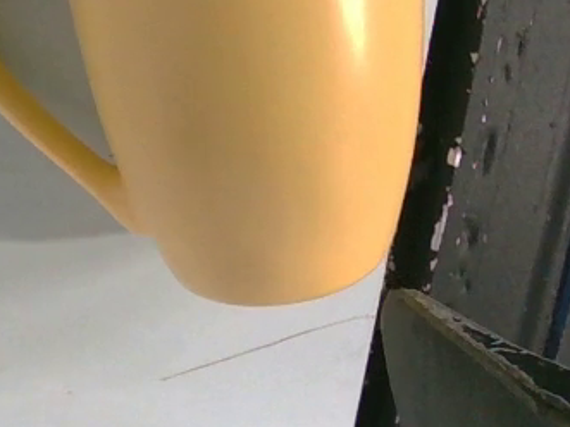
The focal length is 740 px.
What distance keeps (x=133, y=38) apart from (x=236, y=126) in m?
0.03

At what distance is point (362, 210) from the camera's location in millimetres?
159

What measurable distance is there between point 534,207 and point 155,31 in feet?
0.57

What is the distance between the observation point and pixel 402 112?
0.16 m

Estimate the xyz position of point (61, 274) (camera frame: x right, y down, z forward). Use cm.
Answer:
(-6.6, 1.8, 21.0)

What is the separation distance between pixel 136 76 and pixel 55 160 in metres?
0.05

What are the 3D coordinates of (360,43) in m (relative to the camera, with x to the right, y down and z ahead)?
(0.014, -0.032, 0.142)

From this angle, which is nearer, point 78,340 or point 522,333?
point 78,340

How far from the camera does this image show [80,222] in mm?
209

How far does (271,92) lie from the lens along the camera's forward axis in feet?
0.47

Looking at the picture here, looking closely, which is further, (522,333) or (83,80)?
(522,333)

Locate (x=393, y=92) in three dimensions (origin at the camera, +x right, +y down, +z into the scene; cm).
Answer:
(2.1, -2.4, 15.2)

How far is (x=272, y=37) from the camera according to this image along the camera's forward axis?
13.7 centimetres

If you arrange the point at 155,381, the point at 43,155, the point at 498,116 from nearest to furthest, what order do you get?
the point at 43,155 → the point at 155,381 → the point at 498,116

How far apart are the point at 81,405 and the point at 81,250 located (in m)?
0.05

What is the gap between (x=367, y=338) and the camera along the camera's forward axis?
10.24 inches

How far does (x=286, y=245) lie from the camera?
15.7 cm

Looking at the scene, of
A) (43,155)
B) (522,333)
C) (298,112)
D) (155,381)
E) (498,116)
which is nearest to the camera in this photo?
(298,112)

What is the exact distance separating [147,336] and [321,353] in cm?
6.1

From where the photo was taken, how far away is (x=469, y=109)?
0.832 ft

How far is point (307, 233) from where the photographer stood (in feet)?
0.51

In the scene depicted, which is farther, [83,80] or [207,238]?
[83,80]
